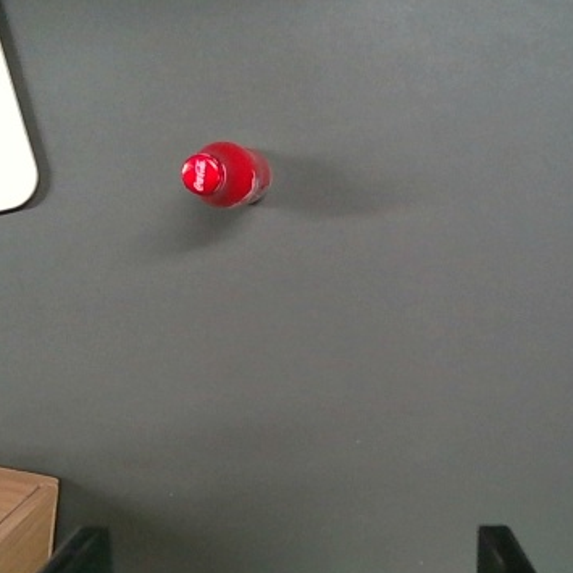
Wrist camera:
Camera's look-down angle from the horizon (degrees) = 81
